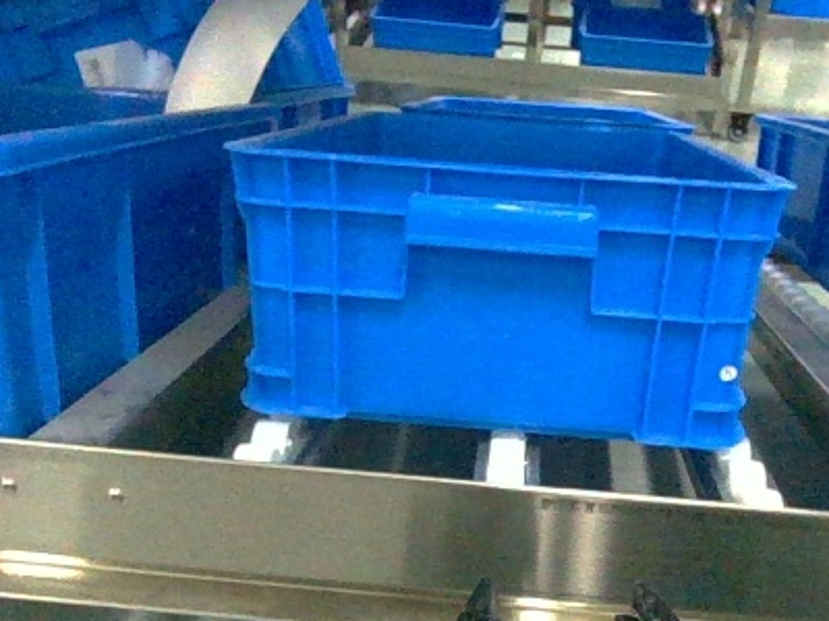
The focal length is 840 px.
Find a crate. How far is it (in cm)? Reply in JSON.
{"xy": [490, 272], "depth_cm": 46.7}
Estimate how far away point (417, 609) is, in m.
0.45
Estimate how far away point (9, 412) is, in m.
0.43
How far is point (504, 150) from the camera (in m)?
0.85
